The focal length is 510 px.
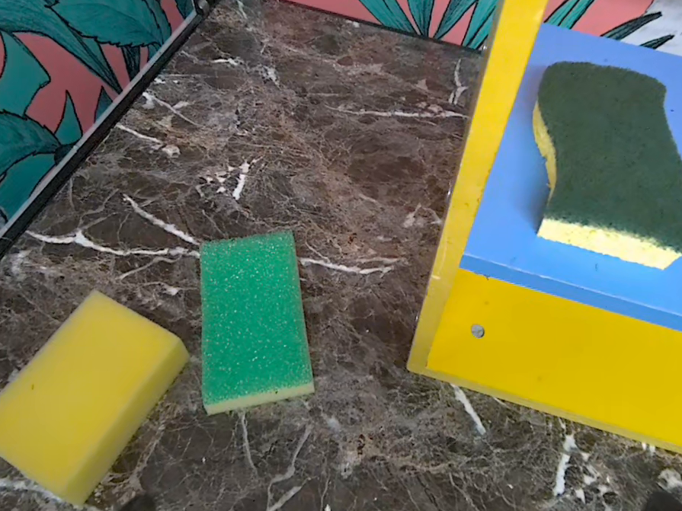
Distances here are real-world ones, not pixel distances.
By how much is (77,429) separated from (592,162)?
313mm

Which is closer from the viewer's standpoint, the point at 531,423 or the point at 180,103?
the point at 531,423

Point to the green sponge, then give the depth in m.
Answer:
(254, 320), 0.362 m

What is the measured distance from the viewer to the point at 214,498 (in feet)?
1.066

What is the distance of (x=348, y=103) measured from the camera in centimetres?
50.7

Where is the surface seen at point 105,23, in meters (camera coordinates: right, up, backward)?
(-0.230, 0.218, -0.528)

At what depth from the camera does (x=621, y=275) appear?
0.771 ft

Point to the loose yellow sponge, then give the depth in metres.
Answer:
(78, 396), 0.327 metres

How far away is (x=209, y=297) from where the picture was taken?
37.1 cm

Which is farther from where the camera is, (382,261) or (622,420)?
(382,261)

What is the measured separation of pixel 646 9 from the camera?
0.491 metres

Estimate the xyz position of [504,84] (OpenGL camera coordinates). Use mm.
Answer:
(55, 53, -164)

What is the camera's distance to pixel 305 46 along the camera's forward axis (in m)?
0.555

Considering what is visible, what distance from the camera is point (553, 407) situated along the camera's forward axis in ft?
1.117

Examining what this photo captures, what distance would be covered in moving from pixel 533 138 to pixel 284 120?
0.273 meters

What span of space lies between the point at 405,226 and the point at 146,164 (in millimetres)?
229

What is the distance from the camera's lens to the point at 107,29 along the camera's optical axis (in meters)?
0.531

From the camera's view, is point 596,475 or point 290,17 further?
point 290,17

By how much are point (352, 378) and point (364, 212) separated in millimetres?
138
